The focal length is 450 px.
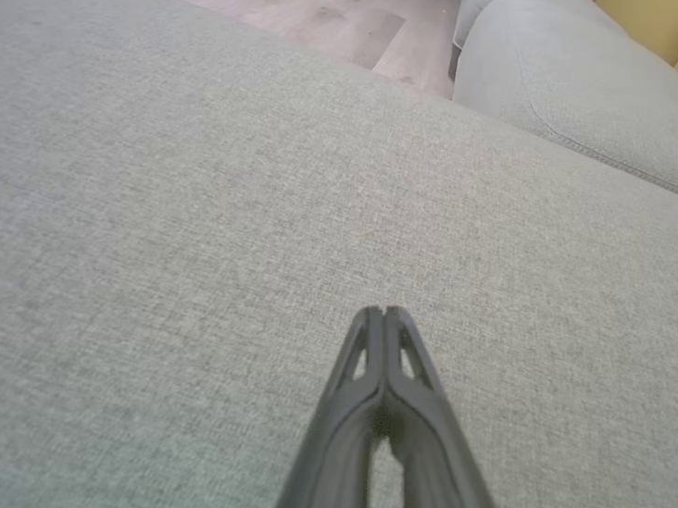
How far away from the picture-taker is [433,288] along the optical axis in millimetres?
171

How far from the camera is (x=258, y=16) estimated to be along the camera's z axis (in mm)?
1540

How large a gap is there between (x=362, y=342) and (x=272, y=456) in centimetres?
4.7

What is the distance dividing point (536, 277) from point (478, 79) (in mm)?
812

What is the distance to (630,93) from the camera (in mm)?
637

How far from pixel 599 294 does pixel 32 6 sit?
1.158ft

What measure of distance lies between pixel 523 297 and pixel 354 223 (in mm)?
75

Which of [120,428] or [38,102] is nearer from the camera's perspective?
[120,428]

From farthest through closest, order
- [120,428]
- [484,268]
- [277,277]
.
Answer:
[484,268], [277,277], [120,428]

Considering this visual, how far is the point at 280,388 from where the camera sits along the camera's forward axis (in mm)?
129

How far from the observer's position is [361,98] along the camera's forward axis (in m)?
0.296

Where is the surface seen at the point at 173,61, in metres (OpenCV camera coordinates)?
(-0.090, -0.106, 0.264)

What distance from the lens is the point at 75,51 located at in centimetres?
24.8

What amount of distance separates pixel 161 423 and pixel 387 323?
0.214ft

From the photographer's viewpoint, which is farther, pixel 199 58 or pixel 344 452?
pixel 199 58

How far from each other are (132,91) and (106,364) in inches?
6.04

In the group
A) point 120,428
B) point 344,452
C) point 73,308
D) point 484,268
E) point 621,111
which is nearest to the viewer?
point 344,452

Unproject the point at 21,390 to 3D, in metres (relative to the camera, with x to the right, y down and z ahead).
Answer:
(-0.078, 0.034, 0.115)

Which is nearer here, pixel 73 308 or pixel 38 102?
pixel 73 308

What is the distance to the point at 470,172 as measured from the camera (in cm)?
24.9

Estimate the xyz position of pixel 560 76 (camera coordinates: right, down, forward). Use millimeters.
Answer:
(319, -257, 641)

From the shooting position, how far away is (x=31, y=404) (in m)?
0.113

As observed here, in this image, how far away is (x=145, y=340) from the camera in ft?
0.430
